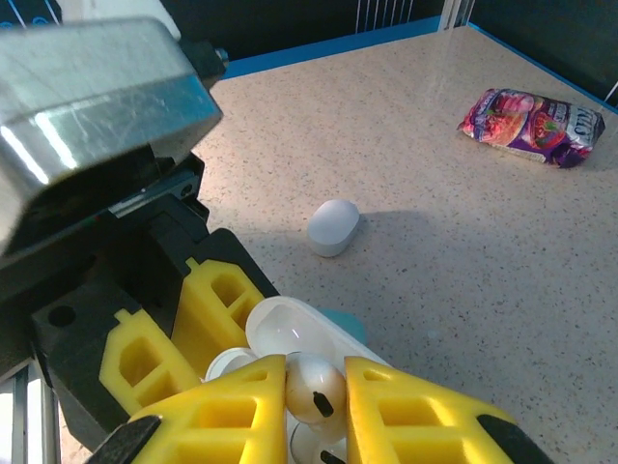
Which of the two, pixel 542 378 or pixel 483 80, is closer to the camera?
pixel 542 378

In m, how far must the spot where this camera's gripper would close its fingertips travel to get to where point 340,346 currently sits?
0.019

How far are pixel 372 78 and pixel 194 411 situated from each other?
0.570 meters

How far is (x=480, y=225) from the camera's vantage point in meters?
0.383

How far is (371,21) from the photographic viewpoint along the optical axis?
2.197ft

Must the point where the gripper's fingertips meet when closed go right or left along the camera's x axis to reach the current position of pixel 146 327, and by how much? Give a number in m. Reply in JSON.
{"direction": "left", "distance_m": 0.047}

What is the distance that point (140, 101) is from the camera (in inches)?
2.52

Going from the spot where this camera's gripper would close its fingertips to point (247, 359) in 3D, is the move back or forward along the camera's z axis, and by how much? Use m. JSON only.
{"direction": "forward", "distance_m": 0.025}

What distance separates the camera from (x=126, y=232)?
117 millimetres

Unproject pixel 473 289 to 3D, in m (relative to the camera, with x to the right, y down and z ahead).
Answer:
(0.146, 0.048, 0.336)

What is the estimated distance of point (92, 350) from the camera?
95 mm

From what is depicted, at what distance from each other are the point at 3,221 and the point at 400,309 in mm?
299

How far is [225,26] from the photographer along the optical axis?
1.872 feet

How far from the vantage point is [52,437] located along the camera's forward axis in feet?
0.855

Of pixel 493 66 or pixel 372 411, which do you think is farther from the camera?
pixel 493 66

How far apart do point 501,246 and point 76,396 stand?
0.369 metres

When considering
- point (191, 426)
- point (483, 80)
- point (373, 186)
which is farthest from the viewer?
point (483, 80)

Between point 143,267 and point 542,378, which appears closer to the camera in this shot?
point 143,267

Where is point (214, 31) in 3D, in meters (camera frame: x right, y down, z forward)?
(-0.145, -0.310, 0.570)

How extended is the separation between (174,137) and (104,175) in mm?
14

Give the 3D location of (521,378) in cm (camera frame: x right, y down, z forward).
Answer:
(16.2, 10.9, 28.7)

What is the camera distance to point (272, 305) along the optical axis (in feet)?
0.384

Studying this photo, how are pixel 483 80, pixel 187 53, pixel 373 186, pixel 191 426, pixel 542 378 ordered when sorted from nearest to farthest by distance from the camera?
1. pixel 191 426
2. pixel 187 53
3. pixel 542 378
4. pixel 373 186
5. pixel 483 80

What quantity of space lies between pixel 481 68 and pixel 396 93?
163 mm

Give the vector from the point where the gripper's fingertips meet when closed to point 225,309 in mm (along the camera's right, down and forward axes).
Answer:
(-29, -11, 29)

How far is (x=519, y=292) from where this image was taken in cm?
33.5

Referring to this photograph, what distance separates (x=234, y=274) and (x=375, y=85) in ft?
1.619
